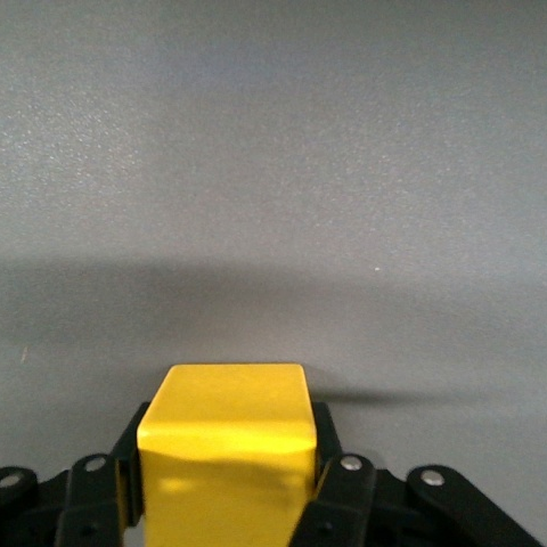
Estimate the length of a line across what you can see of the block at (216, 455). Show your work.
True span ~ 4.9 cm
Endpoints: (139, 455), (317, 455)
Span in the image = 317 - 139 = 178 px
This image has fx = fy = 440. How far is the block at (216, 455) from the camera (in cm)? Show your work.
Distance = focal length * true span / span in the image = 440 * 4.9 / 178 = 12.1 cm
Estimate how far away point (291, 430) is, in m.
0.121
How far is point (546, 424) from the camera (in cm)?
17.1
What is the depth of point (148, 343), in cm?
16.9
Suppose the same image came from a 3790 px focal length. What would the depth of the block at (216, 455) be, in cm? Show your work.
Distance = focal length * true span / span in the image = 3790 * 4.9 / 178 = 104.3 cm
